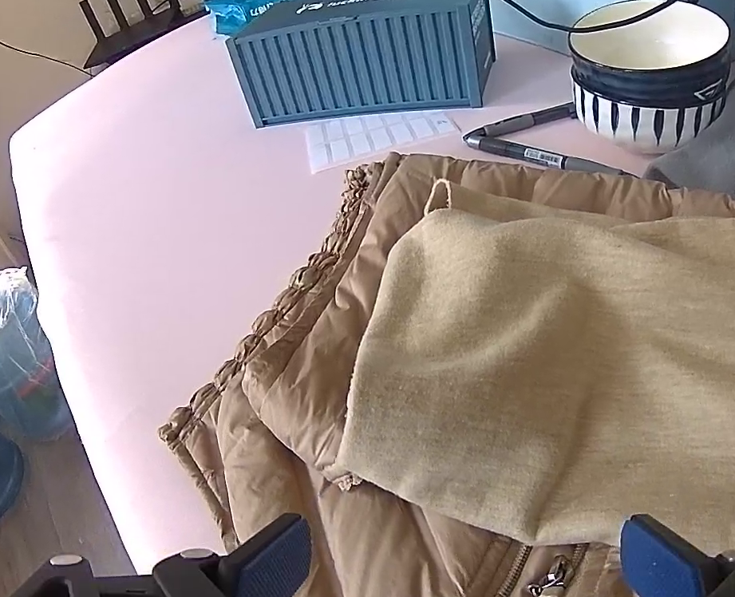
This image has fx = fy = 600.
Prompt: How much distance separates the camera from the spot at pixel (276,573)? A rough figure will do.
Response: The depth is 11 centimeters.

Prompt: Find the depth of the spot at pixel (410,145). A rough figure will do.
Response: Depth: 46 centimeters.

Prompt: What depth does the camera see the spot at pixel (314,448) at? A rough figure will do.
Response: Close to 24 centimeters.

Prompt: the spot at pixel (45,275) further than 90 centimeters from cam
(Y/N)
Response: N

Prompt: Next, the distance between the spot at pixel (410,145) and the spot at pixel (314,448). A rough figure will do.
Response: Around 29 centimeters, point to point.

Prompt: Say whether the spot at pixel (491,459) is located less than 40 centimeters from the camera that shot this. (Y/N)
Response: Y

